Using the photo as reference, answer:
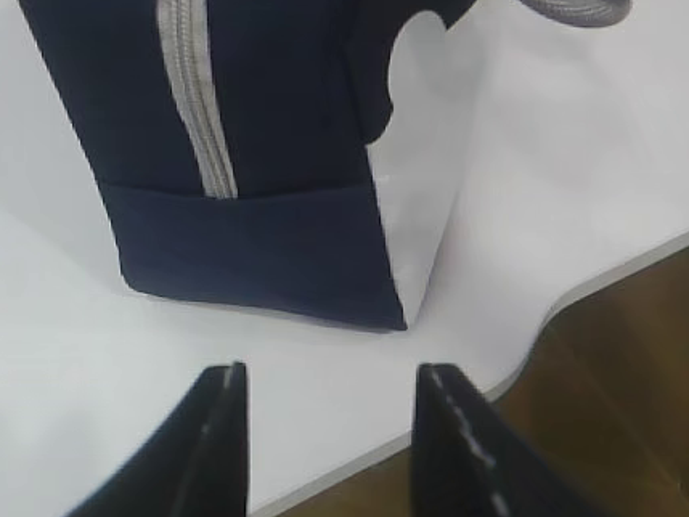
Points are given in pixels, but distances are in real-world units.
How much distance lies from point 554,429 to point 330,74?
0.983 meters

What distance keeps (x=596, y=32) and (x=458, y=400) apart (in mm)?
414

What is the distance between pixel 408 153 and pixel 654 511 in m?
0.938

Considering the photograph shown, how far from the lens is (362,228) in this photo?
0.299 meters

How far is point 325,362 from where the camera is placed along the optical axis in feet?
1.174

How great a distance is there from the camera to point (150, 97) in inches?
9.90

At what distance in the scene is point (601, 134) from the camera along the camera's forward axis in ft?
1.387

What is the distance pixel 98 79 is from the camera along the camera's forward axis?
0.252 meters

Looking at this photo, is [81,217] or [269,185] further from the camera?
[81,217]

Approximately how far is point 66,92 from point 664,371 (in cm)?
108.8

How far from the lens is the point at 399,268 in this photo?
32.0 cm

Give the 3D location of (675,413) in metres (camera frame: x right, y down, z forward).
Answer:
(0.460, 0.214, 1.140)

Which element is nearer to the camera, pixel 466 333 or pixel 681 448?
pixel 466 333

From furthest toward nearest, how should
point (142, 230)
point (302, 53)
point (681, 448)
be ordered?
point (681, 448) > point (142, 230) > point (302, 53)

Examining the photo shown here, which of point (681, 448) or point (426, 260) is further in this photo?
point (681, 448)

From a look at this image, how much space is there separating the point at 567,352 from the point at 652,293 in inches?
6.93

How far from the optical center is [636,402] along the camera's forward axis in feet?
3.772

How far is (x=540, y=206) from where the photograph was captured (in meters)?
0.398

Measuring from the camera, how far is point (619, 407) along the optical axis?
1146 millimetres

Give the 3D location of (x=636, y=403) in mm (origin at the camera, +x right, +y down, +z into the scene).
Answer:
(410, 203, 1148)

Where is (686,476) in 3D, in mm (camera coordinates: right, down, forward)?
(453, 287, 1094)

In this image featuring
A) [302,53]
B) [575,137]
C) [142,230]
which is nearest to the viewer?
[302,53]

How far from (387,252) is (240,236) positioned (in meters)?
0.058
